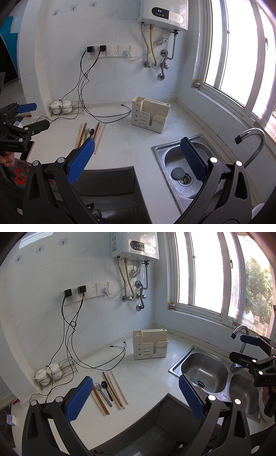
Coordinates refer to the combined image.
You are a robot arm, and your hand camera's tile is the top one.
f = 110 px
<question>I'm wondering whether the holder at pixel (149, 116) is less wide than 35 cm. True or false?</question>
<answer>True.</answer>
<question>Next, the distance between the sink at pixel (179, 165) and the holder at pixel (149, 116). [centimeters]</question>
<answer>Close to 37.6 cm.</answer>
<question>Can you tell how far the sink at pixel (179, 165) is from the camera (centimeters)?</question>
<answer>It's 57.0 cm away.</answer>
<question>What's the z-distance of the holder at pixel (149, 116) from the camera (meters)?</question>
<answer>Approximately 0.601 m.</answer>
